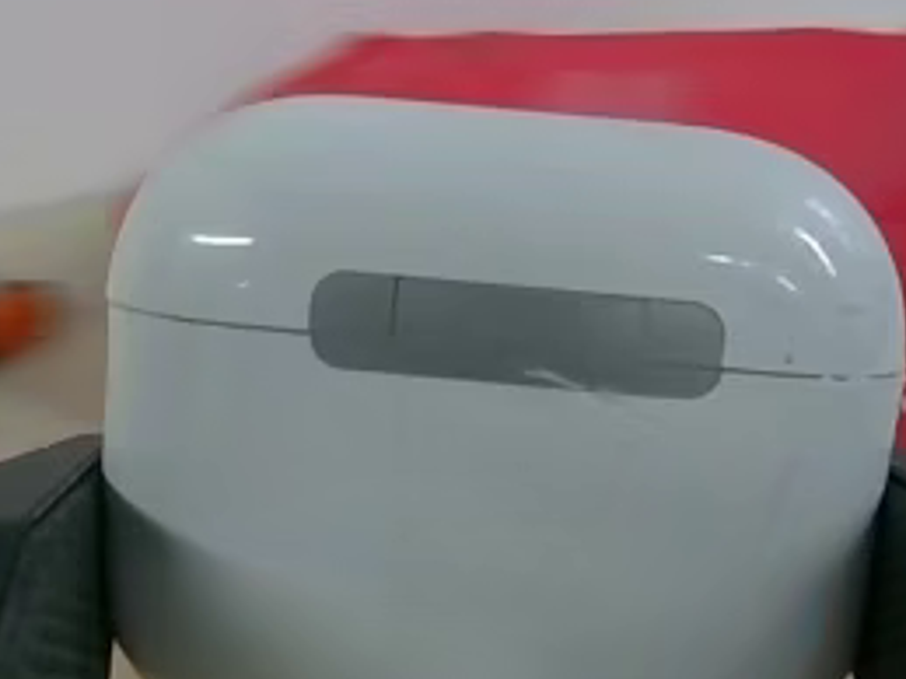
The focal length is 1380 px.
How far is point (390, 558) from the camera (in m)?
0.09
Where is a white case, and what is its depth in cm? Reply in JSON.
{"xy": [508, 432], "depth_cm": 8.6}
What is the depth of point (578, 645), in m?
0.09
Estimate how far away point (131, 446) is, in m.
0.09
